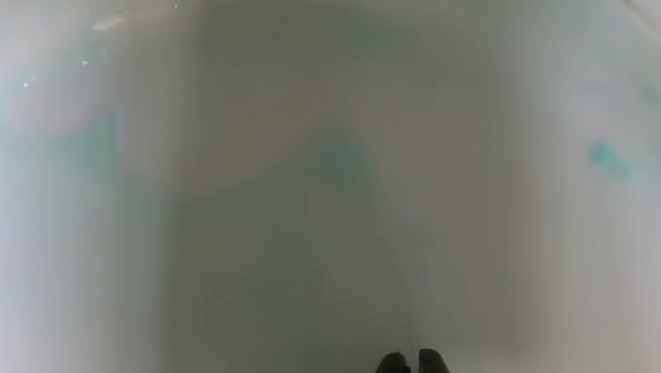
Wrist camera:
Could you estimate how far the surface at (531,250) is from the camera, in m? 0.108 m from the camera.
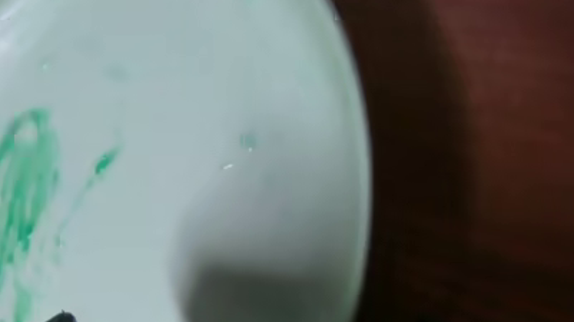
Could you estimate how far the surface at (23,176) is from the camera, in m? 0.170 m from the camera.
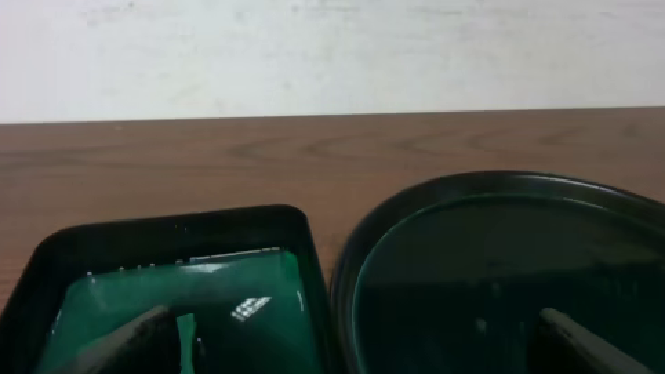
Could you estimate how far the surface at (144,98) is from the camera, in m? 0.569 m from the camera.
